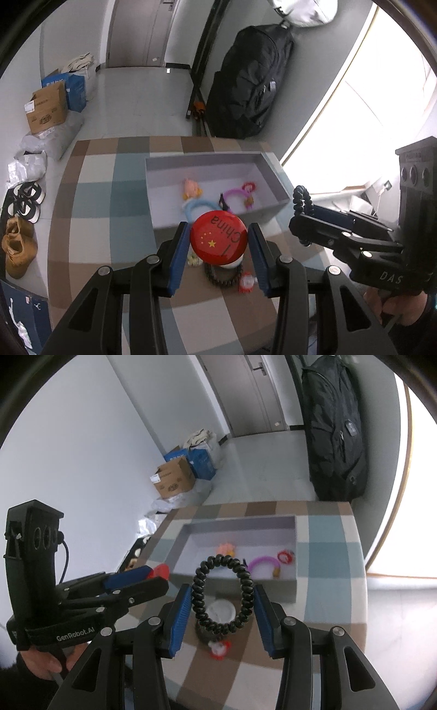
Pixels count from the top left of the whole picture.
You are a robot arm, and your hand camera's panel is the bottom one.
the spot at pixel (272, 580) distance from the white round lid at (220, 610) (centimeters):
8.9
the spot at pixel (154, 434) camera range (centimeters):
112.4
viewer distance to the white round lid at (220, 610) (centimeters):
21.0
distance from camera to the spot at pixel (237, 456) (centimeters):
161.7
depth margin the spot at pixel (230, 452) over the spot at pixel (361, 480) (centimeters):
147.9
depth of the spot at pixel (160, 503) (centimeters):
115.7
